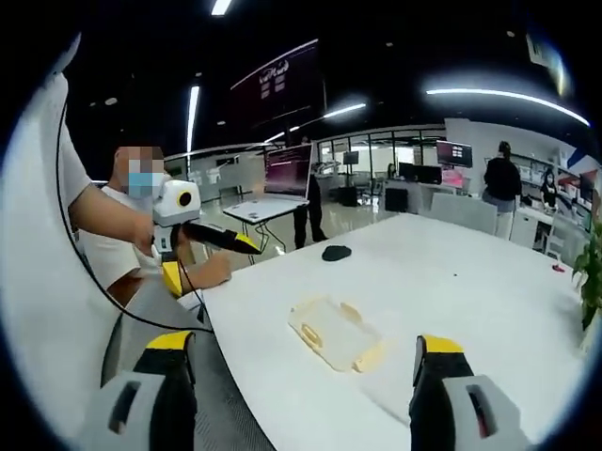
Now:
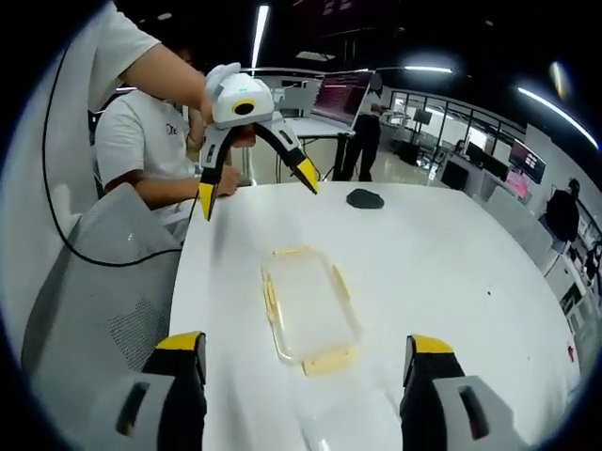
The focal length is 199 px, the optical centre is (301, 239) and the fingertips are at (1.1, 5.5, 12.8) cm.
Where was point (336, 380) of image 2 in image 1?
[380, 365]
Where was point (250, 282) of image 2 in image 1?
[285, 335]
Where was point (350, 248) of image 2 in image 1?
[344, 289]
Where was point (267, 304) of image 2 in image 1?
[309, 342]
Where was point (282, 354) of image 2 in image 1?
[336, 367]
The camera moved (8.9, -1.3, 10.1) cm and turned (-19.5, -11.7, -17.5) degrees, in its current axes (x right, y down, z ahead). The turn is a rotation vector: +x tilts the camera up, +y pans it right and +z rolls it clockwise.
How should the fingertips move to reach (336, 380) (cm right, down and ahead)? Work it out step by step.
In image 1: (380, 365)
Lens distortion: too large to triangulate
Estimated depth ≈ 18.5 cm
Right of the camera ≈ 4.0 cm
Down from the camera ≈ 16.3 cm
From the fingertips = (right, down, depth) - fingertips = (4.0, 16.3, 18.5) - (1.1, 5.5, 12.8) = (2.9, 10.8, 5.7) cm
Between the fingers? no
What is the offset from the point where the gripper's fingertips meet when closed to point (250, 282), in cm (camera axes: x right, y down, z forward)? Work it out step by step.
In image 1: (285, 335)
Lens distortion: small
Corrected for the turn = (285, 335) rotated by (19.5, 11.7, 17.5) degrees = (309, 259)
Parallax in x = 309 - 250 = 59 px
Pixels from centre = 309 - 301 = 8 px
Depth = (focal length × move right - pixels from centre × move ahead) / parallax = (199 × 8.9 - 8 × 10.1) / 59 = (1771.1 - 80.8) / 59 = 1690.3 / 59 = 28.6 cm
Right of the camera ≈ -7.7 cm
Down from the camera ≈ 6.4 cm
From the fingertips = (right, down, depth) - fingertips = (-7.7, 6.4, 28.6) - (1.1, 5.5, 12.8) = (-8.8, 0.9, 15.8) cm
Between the fingers? no
